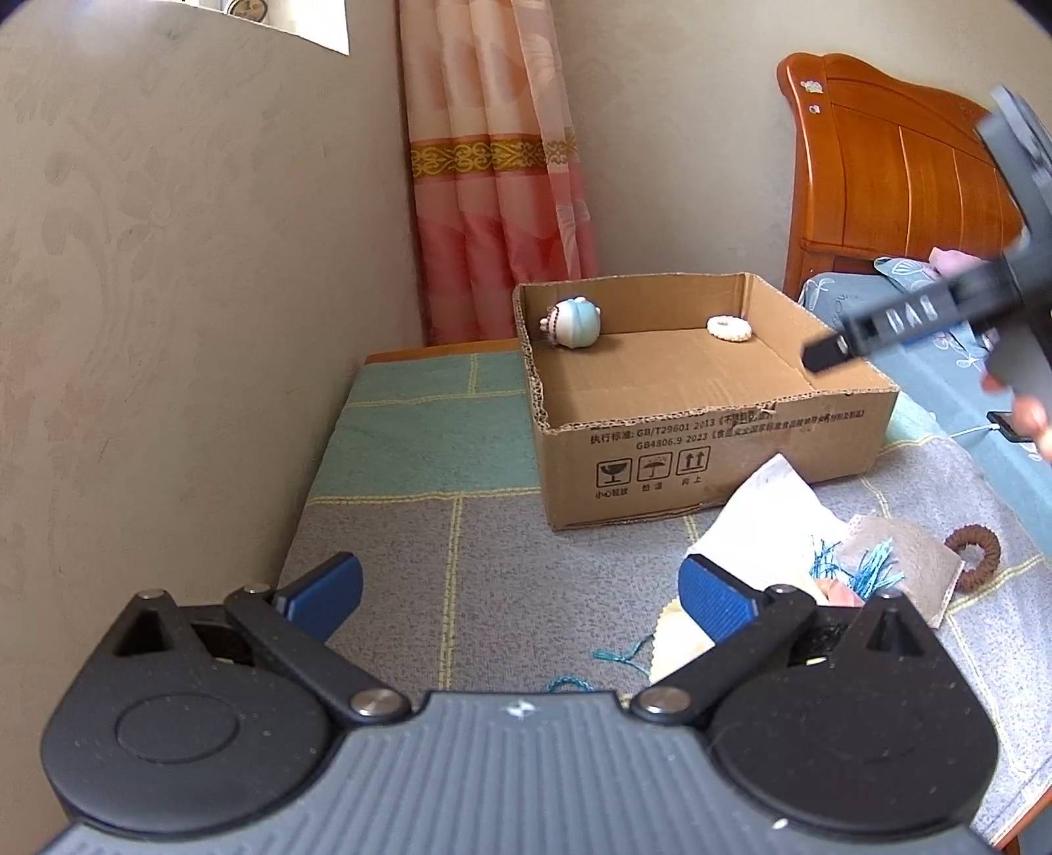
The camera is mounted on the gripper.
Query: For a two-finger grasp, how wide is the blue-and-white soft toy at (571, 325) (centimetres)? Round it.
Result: 6 cm.
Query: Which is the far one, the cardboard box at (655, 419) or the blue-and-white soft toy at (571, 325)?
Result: The blue-and-white soft toy.
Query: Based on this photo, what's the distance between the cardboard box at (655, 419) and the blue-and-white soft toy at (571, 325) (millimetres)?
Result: 204 mm.
